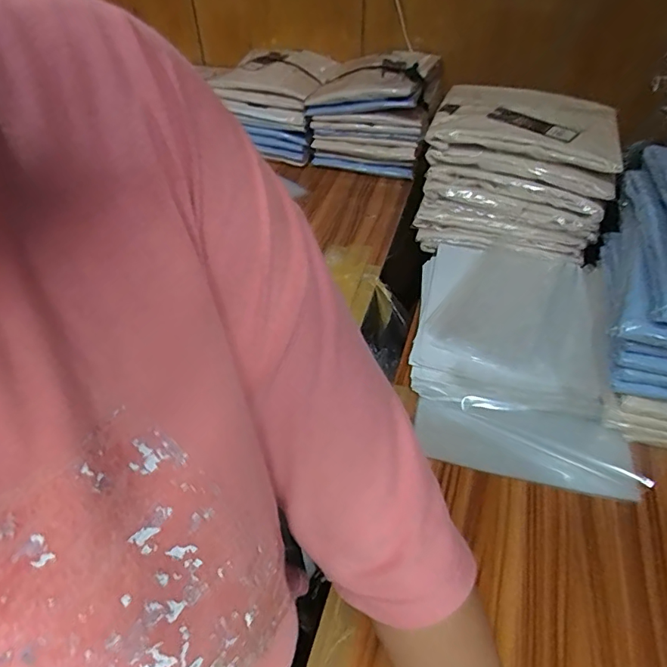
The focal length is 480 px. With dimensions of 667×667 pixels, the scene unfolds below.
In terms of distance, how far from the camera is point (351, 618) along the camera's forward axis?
0.412 metres

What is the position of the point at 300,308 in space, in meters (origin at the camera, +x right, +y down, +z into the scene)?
(-0.014, -0.011, 0.204)

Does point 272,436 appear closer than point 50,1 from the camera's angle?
No

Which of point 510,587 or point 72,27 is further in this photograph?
point 510,587

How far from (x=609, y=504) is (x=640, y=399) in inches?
4.55

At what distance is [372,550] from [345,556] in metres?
0.016

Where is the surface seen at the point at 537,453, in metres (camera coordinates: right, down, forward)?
(0.222, 0.131, 0.518)

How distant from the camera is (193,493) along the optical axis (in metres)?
0.171

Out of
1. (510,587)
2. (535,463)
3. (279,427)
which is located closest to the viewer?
(279,427)

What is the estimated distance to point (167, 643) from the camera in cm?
16.6

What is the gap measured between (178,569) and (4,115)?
15.6 centimetres

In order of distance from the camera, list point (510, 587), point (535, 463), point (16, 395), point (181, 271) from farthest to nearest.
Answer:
point (535, 463)
point (510, 587)
point (181, 271)
point (16, 395)

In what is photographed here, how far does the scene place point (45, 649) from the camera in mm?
146

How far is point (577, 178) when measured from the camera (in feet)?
2.115

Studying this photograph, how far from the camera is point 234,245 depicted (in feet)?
0.574

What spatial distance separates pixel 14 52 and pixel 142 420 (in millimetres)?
118

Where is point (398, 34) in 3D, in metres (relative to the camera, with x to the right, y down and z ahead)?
(0.138, -0.640, 1.017)

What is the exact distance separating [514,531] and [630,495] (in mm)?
124

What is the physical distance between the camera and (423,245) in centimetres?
77.4

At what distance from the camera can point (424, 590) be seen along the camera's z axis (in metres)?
0.254

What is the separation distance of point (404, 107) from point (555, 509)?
69.7cm

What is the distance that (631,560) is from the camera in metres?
0.435

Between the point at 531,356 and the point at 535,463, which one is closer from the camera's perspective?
the point at 535,463
